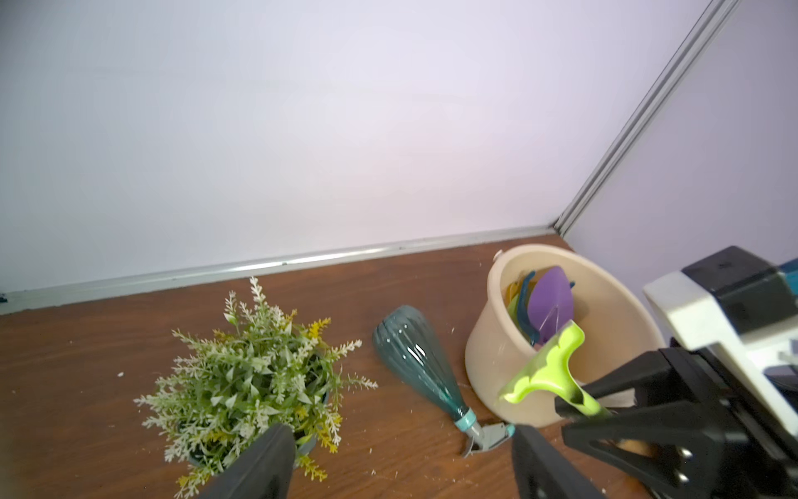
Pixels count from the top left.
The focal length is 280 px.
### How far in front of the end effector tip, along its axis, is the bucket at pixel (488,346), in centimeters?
About 22.0 cm along the axis.

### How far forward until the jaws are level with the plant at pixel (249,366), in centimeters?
The plant at pixel (249,366): 10.3 cm.

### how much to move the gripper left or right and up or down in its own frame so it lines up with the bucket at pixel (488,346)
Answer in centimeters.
The alignment correction needed for the bucket at pixel (488,346) in the gripper frame is 11.6 cm to the right and 16.1 cm down.

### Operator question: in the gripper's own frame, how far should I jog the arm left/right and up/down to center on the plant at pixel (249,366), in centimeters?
The alignment correction needed for the plant at pixel (249,366) in the gripper's frame is 11.8 cm to the left and 7.7 cm down.

